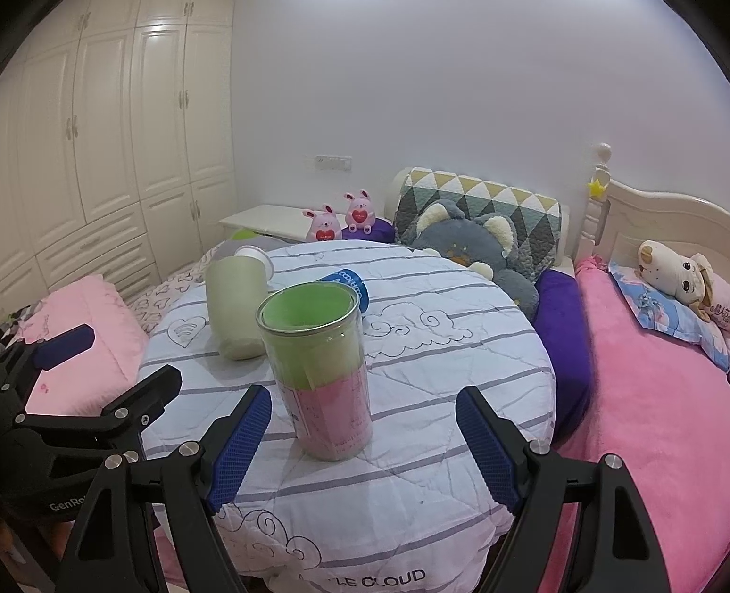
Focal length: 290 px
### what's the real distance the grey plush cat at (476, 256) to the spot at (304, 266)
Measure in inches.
~24.4 inches

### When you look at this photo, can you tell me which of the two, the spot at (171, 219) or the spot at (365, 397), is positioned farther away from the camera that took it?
the spot at (171, 219)

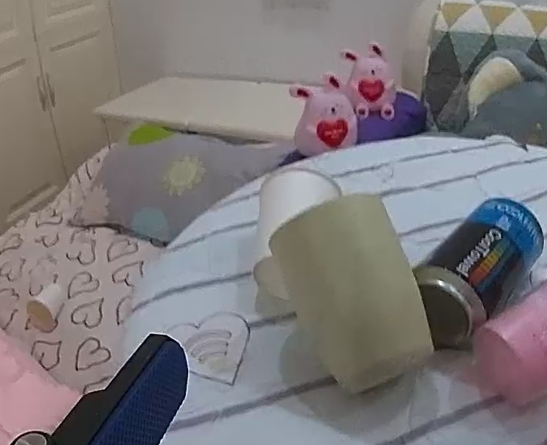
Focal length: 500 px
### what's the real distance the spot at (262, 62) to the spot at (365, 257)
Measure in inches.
~57.4 inches

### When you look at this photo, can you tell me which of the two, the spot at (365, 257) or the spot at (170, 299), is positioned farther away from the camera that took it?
the spot at (170, 299)

